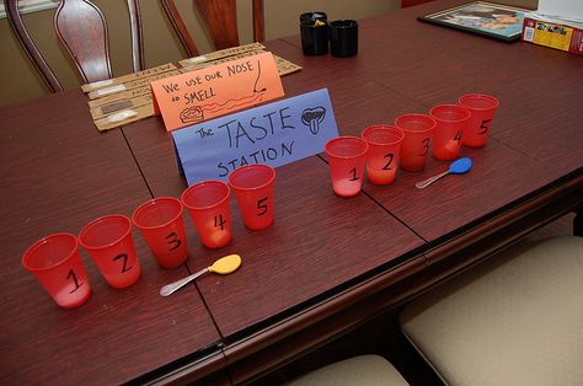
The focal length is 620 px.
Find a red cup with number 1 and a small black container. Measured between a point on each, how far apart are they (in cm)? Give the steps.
Red cup with number 1: at (59, 269), depth ≈ 87.6 cm
Small black container: at (343, 38), depth ≈ 158.3 cm
Difference across the image ≈ 68.1 cm
Depth difference = 158.3 - 87.6 = 70.7 cm
Straight-line distance = √(difference across the image² + depth difference²) = √(68.1² + 70.7²) = 98.2 cm
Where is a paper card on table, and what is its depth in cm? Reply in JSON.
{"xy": [256, 137], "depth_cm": 110.5}
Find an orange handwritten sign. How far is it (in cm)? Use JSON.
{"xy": [217, 90], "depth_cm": 124.8}
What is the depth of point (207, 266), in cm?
95.5
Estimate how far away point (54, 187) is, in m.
1.172
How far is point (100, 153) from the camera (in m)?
1.270
